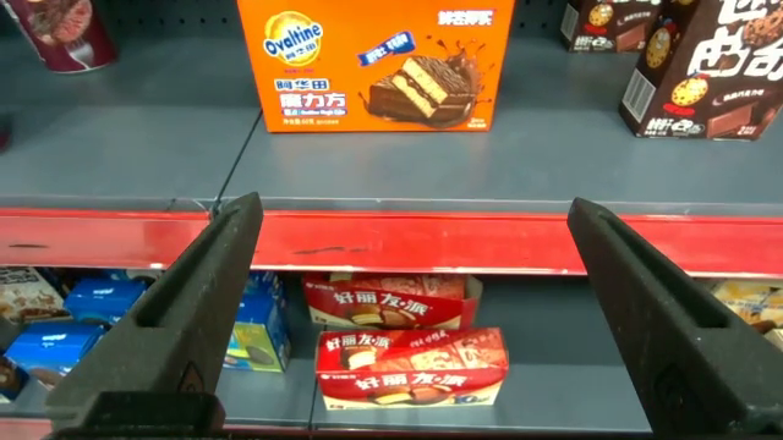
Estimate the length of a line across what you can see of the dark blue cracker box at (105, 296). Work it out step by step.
True size: about 5.7 cm
Endpoints: (104, 322), (106, 280)
Size in the image = sqrt((106 - 104)^2 + (322 - 280)^2) = 42 px
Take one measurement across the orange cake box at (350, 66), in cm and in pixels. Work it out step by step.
True size: about 18.1 cm
Endpoints: (252, 66), (500, 66)
Size in the image = 500 - 252 = 248 px
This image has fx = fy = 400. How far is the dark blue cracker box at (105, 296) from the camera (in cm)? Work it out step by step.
Depth = focal length * true size / size in the image = 400 * 5.7 / 42 = 54.3 cm
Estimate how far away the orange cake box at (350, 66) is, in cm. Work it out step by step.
Depth = focal length * true size / size in the image = 400 * 18.1 / 248 = 29.2 cm
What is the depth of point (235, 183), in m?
0.277
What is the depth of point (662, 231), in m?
0.258
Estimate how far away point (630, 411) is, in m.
0.571
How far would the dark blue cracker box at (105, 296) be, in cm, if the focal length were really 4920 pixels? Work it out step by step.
Depth = focal length * true size / size in the image = 4920 * 5.7 / 42 = 667.7 cm
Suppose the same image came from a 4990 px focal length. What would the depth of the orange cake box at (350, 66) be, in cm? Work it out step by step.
Depth = focal length * true size / size in the image = 4990 * 18.1 / 248 = 364.2 cm
